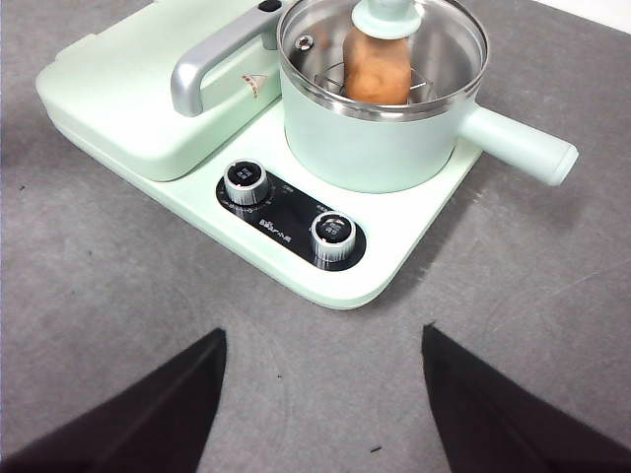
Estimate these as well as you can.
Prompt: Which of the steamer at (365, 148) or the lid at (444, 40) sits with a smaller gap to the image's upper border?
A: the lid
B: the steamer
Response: A: the lid

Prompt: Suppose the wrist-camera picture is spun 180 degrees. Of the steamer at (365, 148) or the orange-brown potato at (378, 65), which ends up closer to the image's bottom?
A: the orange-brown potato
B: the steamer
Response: A: the orange-brown potato

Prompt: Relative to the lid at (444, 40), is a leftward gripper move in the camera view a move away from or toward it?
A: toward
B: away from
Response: B: away from

